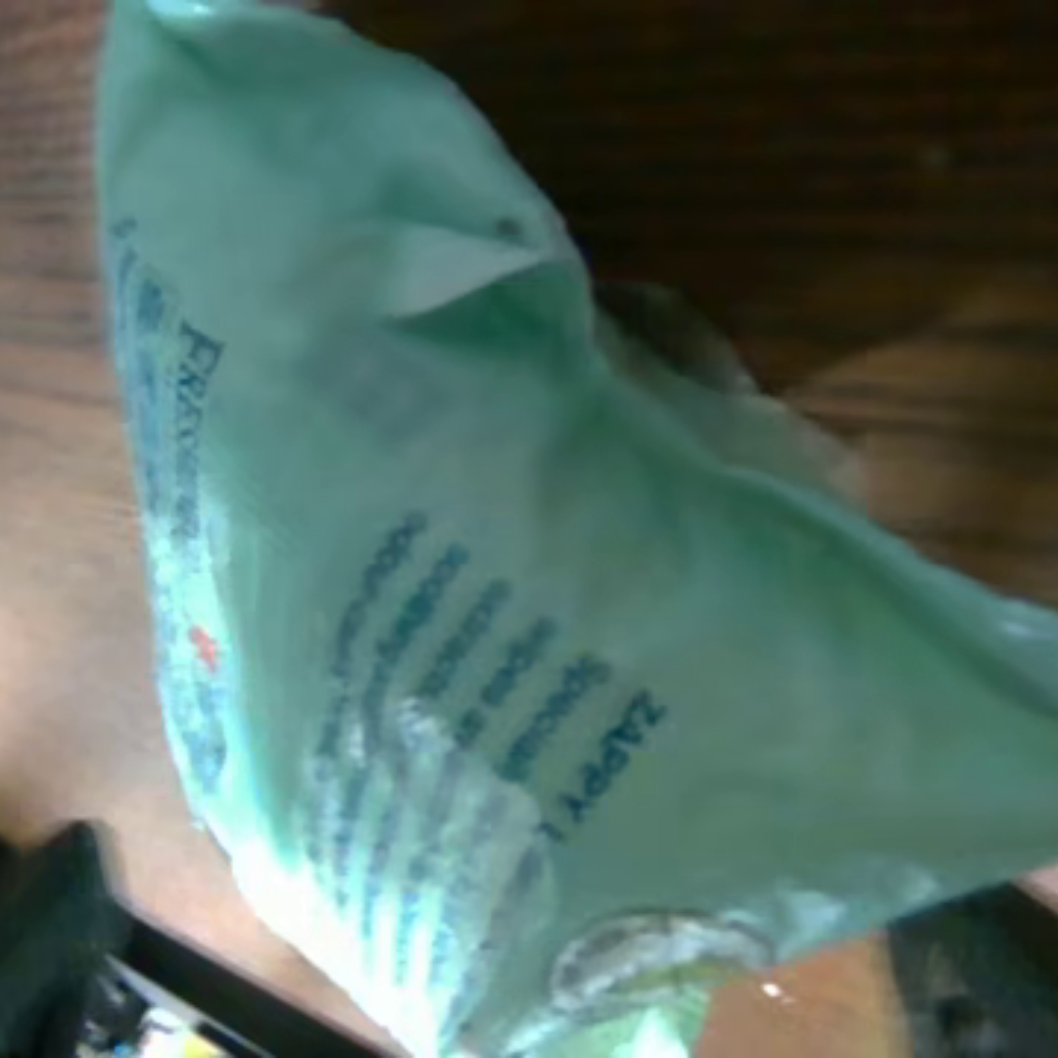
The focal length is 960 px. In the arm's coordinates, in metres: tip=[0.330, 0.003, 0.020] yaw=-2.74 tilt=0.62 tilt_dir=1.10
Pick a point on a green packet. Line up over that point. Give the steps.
Green packet: at (612, 730)
Going straight down, the gripper lands at: (601, 665)
Gap right in the picture: about 0.012 m
Gap up in the picture: about 0.047 m (as if seen from straight overhead; perspective puts the point's pixel below the landing spot)
Picture right, in the arm's axes = (cos(yaw), sin(yaw)) = (cos(-2.74), sin(-2.74)) = (-0.920, -0.391)
Picture up, in the arm's axes = (-sin(yaw), cos(yaw)) = (0.391, -0.920)
Move = gap right * picture right + gap up * picture up = 0.012 * (-0.920, -0.391) + 0.047 * (0.391, -0.920) = (0.007, -0.048) m
Goal = tip + move = (0.330, 0.003) + (0.007, -0.048) = (0.337, -0.045) m
Distance to move = sqrt(0.007^2 + (-0.048)^2) = 0.049 m
Lined up before the move (within 0.02 m)? 0.049 >= 0.02, so no
